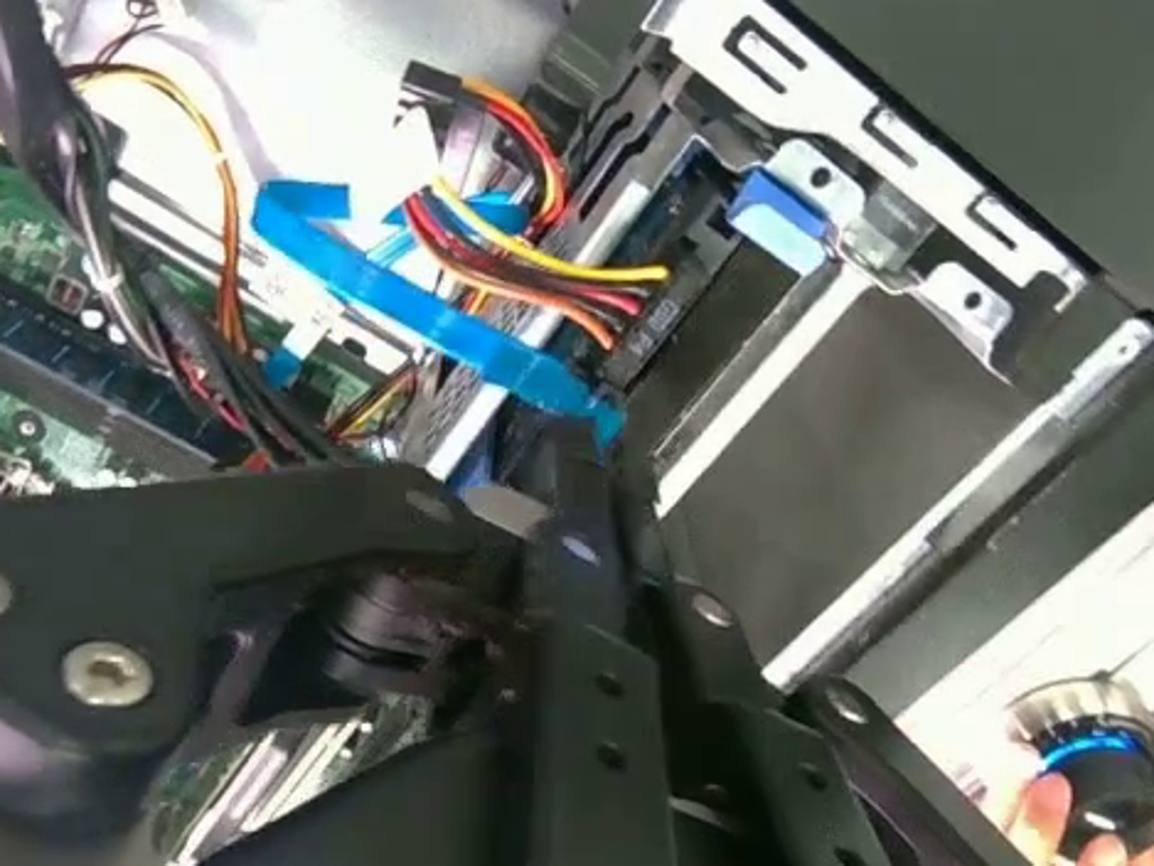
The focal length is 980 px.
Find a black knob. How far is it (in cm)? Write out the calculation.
Location: (1091, 729)
Edges: (1066, 682), (1136, 855)
Size in the image = sqrt((1136 - 1066)**2 + (855 - 682)**2) = 187 px
True size ~ 7.5 cm
Depth = focal length * true size / size in the image = 980 * 7.5 / 187 = 39.3 cm
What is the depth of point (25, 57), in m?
0.181
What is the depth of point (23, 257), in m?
0.306
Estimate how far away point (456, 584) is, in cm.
11.1
